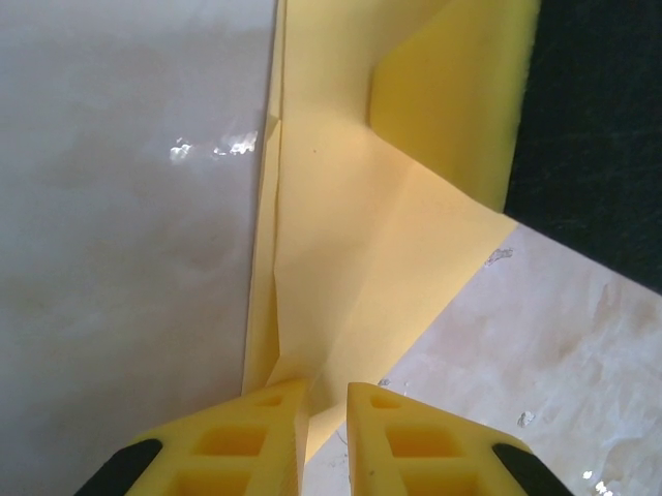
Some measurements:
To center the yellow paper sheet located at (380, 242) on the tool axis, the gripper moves 0.5 in right and 1.2 in up.
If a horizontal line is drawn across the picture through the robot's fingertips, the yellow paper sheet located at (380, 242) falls above it.
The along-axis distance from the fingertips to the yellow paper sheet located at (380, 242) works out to 0.8 in.
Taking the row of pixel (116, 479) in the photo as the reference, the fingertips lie above it.
